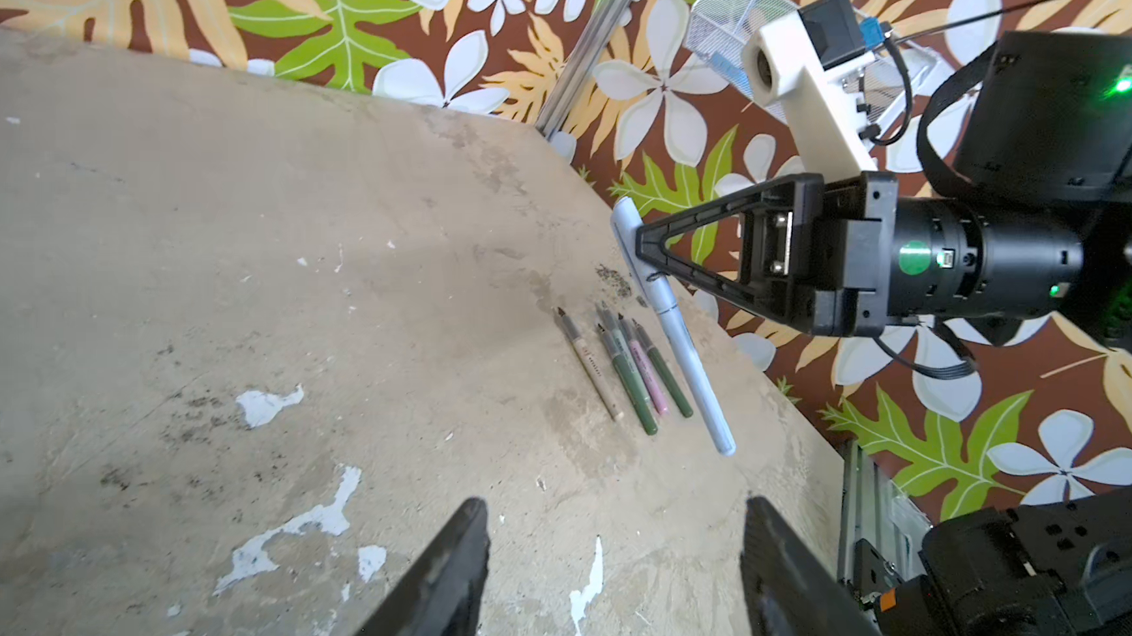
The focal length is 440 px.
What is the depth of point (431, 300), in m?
0.36
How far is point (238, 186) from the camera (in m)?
0.33
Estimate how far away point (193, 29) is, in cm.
40.2
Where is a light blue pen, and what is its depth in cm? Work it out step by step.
Location: (651, 282)
Opposite edges: (616, 202), (728, 455)
Apparent size = √((728 − 616)² + (455 − 202)²) = 277 px
Real size ≈ 13.6 cm
Distance from the camera = focal length × real size / apparent size = 440 × 13.6 / 277 = 21.6 cm
